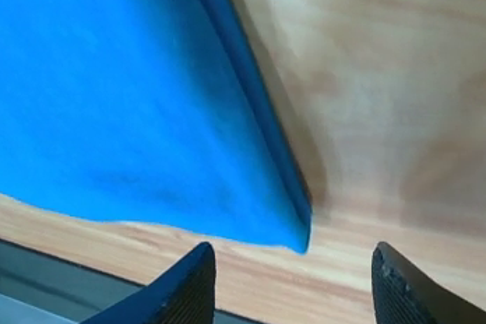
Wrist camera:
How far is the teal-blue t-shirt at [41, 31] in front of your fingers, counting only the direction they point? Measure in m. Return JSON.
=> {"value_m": 0.027}
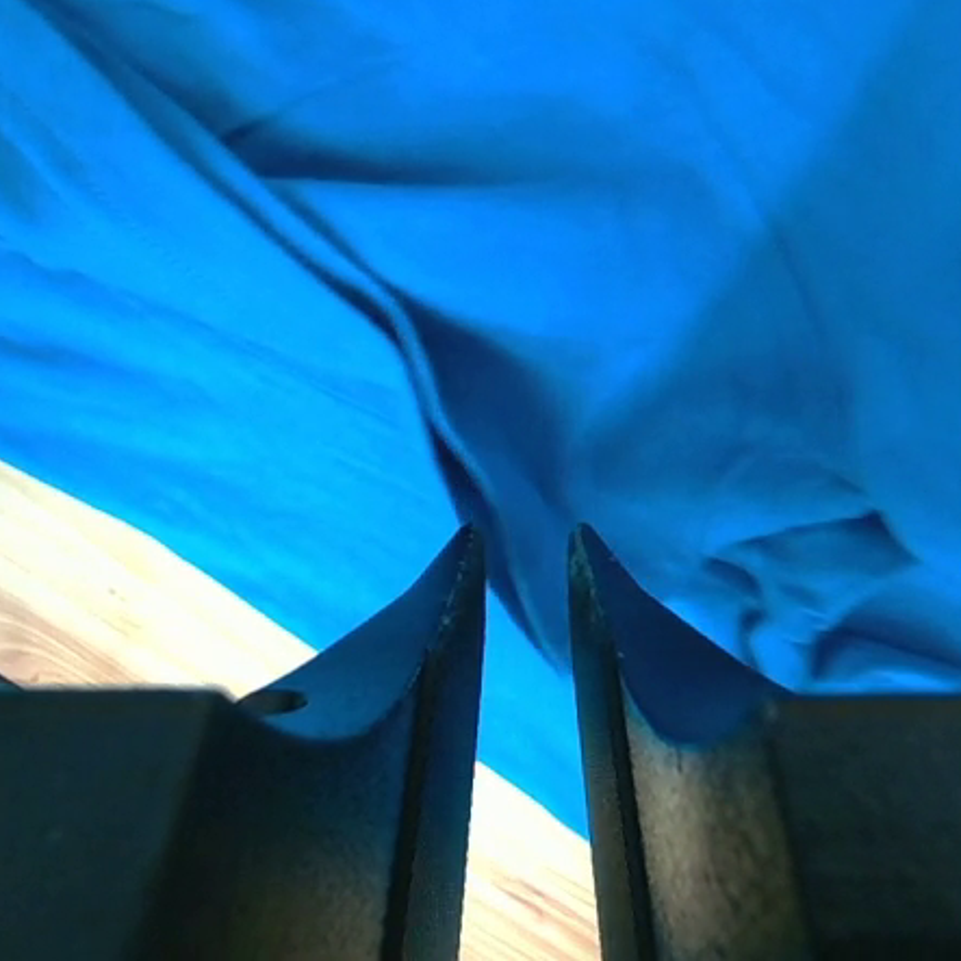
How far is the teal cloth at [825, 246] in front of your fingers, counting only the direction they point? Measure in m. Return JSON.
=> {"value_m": 0.025}
